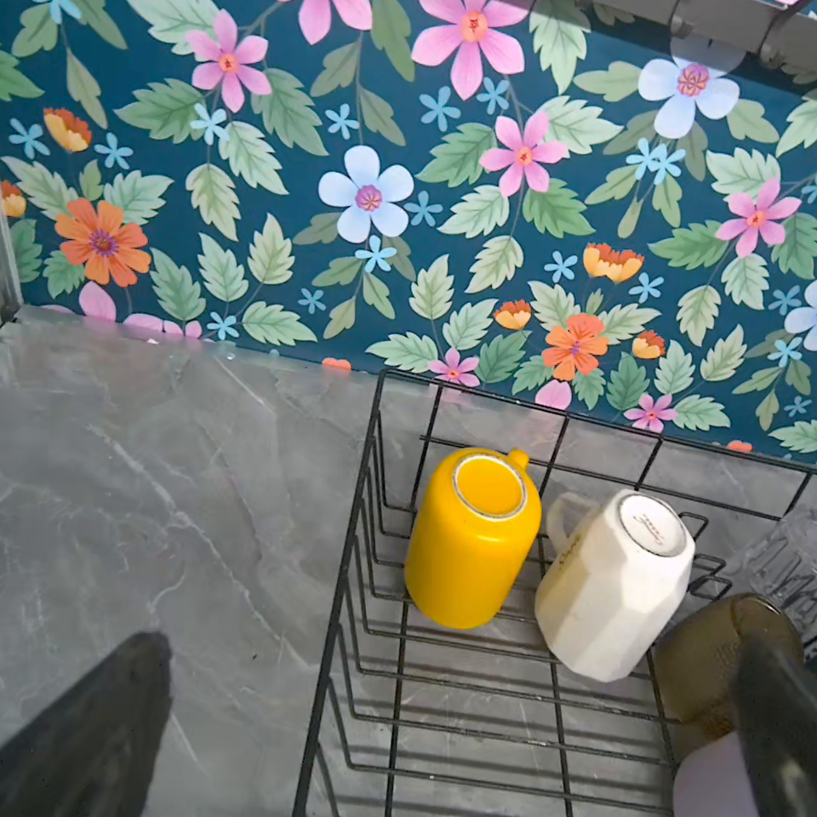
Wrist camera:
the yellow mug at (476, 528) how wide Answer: 7.6 centimeters
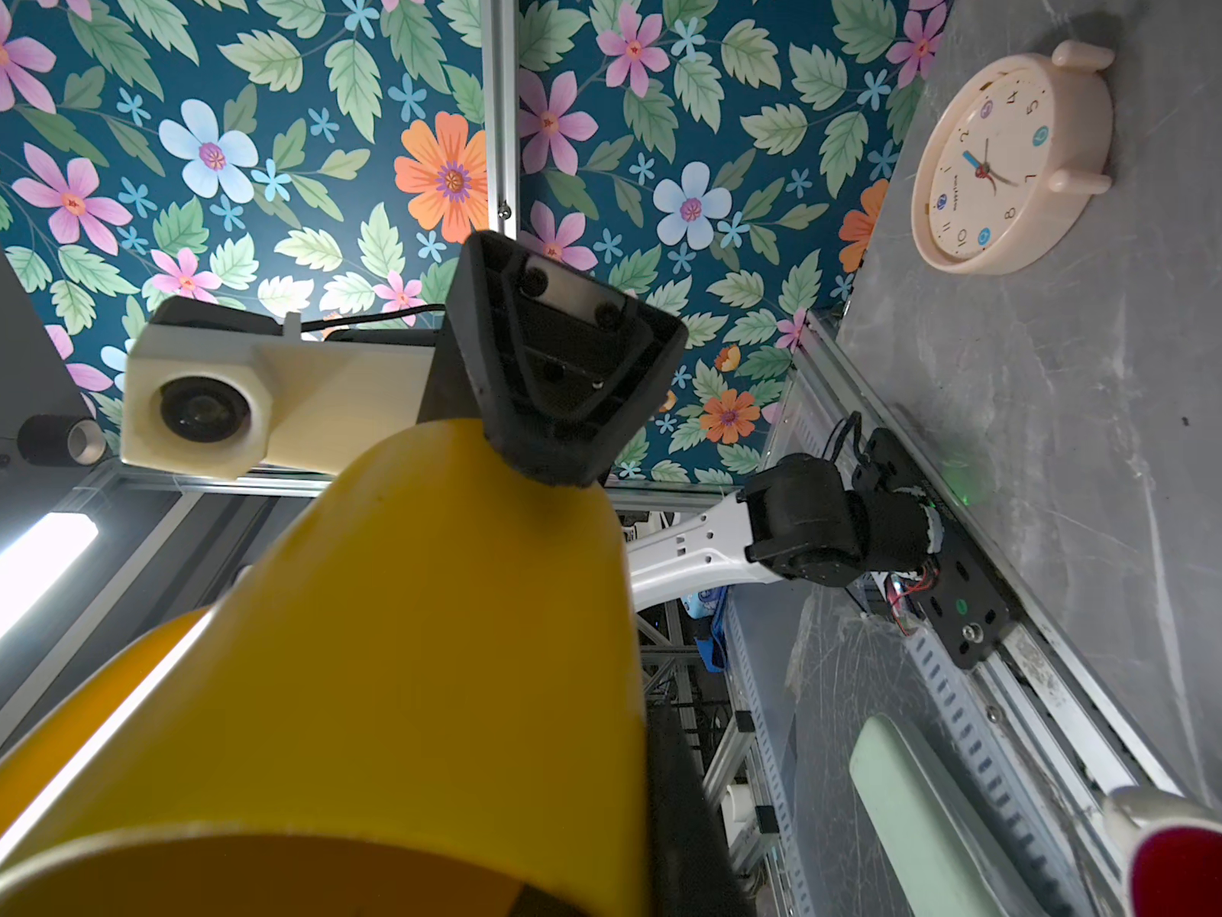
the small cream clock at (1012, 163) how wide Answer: 12.4 centimeters
